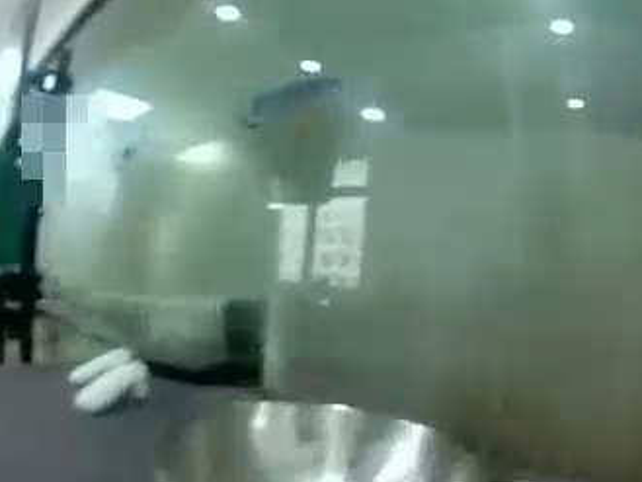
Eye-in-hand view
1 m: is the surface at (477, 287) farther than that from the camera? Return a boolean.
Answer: false
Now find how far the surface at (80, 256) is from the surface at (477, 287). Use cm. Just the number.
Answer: 126.5
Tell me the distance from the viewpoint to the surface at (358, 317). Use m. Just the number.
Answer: 0.615
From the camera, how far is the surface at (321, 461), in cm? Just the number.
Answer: 27.7
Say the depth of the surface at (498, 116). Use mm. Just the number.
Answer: 512
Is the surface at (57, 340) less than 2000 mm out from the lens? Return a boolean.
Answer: true
